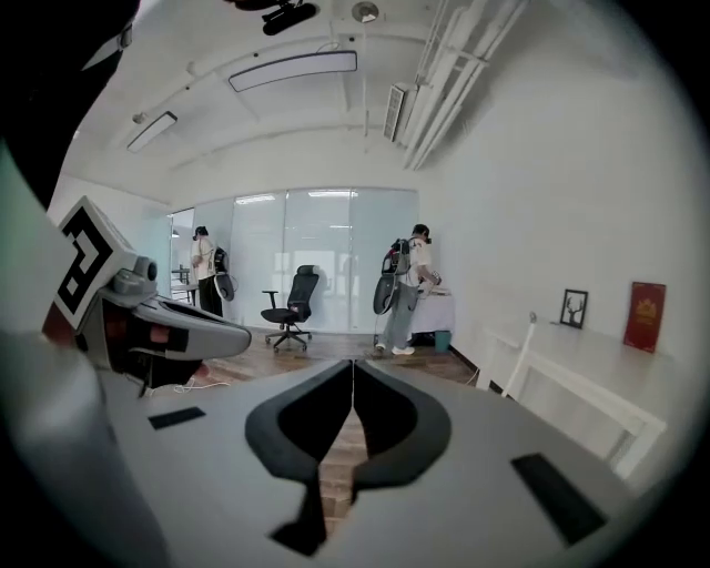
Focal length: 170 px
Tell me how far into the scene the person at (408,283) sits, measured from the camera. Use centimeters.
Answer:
166.0 centimeters.
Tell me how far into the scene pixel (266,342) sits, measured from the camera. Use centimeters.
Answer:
207.9 centimeters.
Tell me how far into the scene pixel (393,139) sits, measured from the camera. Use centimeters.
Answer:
187.4 centimeters.
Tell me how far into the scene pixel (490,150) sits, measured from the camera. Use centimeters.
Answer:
105.2 centimeters.
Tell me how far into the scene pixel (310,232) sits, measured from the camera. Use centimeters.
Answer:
251.5 centimeters.
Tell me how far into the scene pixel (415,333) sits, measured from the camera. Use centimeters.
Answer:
205.1 centimeters.
